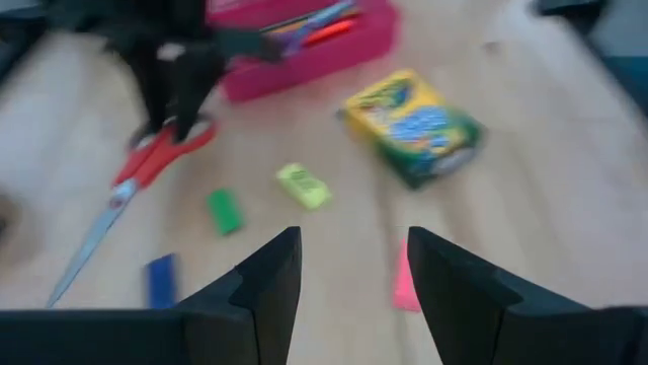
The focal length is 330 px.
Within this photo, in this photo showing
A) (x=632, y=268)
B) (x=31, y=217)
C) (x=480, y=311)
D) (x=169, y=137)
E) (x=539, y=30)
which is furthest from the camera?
(x=539, y=30)

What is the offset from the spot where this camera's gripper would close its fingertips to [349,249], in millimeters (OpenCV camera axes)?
(7, 29, 137)

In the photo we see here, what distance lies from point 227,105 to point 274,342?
0.328m

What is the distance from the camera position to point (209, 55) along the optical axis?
240 millimetres

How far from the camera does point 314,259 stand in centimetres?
24.6

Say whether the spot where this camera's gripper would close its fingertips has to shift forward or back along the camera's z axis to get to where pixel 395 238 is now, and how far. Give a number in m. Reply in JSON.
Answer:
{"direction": "forward", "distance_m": 0.137}

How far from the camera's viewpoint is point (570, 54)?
0.335 metres

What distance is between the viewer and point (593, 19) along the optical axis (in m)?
0.391

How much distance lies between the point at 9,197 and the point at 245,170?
0.805 ft

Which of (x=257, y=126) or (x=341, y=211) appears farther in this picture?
(x=257, y=126)

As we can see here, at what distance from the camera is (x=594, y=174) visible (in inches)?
10.02

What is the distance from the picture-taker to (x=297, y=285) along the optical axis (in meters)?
0.095

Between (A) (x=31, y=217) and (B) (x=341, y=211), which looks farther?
(A) (x=31, y=217)

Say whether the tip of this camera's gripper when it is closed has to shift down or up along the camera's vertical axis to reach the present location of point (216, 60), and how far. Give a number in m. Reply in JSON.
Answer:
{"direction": "up", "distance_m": 0.113}

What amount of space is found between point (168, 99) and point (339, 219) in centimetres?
18.1

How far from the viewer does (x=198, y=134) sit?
0.292 meters

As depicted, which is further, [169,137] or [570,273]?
[169,137]

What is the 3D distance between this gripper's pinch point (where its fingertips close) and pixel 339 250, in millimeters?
141

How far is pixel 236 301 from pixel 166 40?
9.86 inches

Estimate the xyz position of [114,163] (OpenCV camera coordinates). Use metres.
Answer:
(-0.217, -0.022, 0.334)

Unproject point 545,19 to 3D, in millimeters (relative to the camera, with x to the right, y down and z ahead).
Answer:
(252, -191, 373)

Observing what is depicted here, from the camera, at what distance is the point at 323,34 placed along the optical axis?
0.396m

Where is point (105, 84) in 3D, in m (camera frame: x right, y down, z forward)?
(-0.285, -0.130, 0.419)

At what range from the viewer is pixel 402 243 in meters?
0.244

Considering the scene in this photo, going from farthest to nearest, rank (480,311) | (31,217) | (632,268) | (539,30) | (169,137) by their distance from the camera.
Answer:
(539,30) > (31,217) > (169,137) > (632,268) > (480,311)

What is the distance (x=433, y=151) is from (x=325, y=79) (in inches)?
6.52

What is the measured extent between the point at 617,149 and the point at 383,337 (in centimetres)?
24.3
